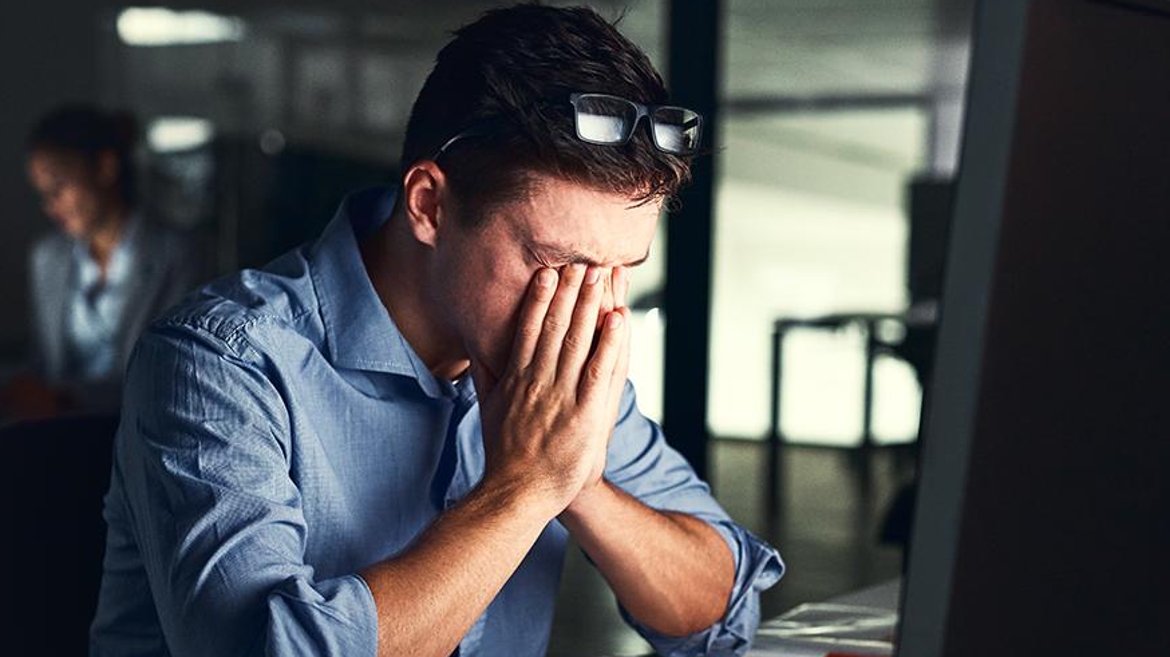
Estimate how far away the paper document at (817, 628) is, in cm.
180.9
